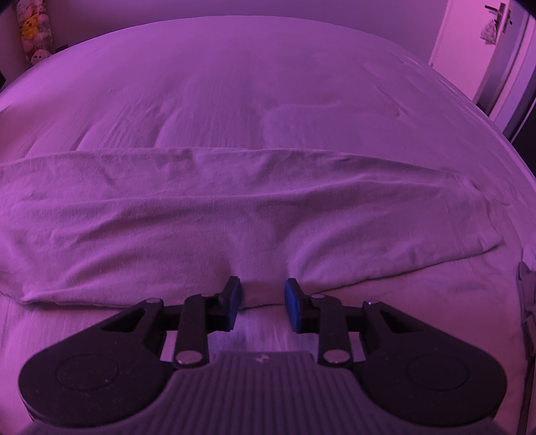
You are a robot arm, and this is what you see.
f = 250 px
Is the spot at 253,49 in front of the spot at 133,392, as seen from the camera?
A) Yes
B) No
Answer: B
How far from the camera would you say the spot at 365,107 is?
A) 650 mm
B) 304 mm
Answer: B
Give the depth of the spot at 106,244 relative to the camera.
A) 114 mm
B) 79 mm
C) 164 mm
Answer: C
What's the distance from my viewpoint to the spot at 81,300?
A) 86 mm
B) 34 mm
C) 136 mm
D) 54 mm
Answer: C
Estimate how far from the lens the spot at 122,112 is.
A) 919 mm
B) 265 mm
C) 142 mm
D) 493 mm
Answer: B
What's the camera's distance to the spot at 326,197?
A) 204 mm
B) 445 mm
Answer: A
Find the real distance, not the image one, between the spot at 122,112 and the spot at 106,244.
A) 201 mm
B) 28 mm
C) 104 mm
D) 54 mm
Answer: A
